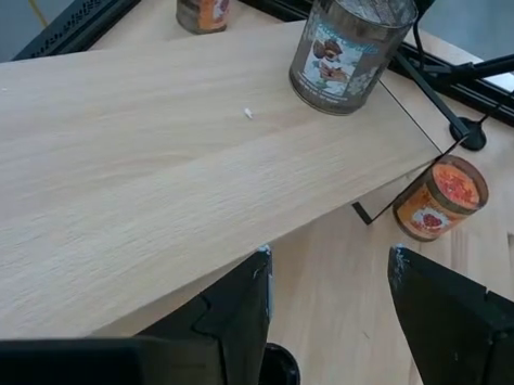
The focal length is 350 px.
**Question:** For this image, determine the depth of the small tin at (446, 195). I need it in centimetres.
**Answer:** Around 39.1 centimetres.

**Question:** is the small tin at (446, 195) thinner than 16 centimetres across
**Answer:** yes

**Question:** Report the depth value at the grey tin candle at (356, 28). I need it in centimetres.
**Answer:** About 24.4 centimetres from the camera.

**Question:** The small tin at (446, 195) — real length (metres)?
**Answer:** It's 0.114 metres long.

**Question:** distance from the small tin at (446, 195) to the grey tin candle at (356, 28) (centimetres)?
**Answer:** That's roughly 22.5 centimetres.

